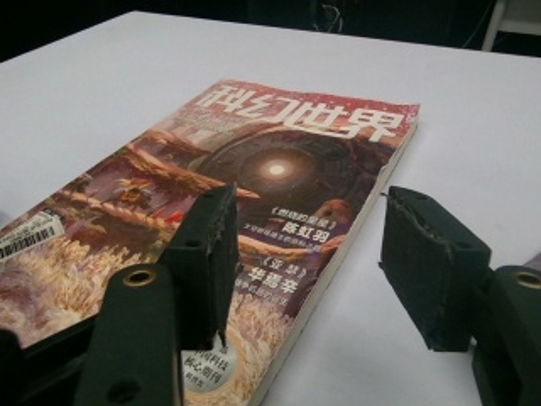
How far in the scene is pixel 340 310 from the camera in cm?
16.4

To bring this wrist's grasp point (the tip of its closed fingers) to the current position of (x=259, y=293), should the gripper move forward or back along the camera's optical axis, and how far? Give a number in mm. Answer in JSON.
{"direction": "forward", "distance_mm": 53}

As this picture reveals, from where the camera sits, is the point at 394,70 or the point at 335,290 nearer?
the point at 335,290

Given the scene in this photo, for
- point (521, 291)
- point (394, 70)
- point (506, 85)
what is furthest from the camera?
point (394, 70)

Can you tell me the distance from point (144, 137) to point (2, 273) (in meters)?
0.127

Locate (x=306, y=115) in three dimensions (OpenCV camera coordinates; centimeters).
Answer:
(2.8, -6.6, 27.7)

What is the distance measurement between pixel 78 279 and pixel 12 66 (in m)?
0.379

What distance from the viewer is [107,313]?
2.42 inches

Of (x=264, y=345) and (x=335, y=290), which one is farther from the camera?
(x=335, y=290)

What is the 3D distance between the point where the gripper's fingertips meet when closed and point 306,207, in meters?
0.092

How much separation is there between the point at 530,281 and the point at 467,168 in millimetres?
185

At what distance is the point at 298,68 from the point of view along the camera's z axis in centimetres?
36.2

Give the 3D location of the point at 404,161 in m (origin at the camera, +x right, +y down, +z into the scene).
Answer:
(0.088, -0.027, 0.238)

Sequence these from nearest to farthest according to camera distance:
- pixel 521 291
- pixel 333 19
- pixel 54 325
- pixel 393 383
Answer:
pixel 521 291, pixel 393 383, pixel 54 325, pixel 333 19

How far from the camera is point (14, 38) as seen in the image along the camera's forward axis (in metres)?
1.048

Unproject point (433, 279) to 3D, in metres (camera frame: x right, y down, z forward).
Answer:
(0.034, 0.016, 0.075)

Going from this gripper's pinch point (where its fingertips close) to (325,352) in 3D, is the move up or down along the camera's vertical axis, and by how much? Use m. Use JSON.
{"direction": "down", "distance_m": 0.055}

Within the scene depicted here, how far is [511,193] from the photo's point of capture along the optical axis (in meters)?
0.207

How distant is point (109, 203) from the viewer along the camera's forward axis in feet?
0.731

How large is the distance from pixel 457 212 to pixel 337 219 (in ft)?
0.226

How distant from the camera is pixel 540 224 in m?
0.189

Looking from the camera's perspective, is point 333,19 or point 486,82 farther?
point 333,19

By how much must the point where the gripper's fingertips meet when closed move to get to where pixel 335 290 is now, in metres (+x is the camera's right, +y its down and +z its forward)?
(0.018, 0.034, 0.059)

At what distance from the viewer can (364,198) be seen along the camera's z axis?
20.3 cm

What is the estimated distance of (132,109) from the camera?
0.326 meters

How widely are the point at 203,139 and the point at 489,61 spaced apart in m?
0.282

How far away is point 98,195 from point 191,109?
0.111m
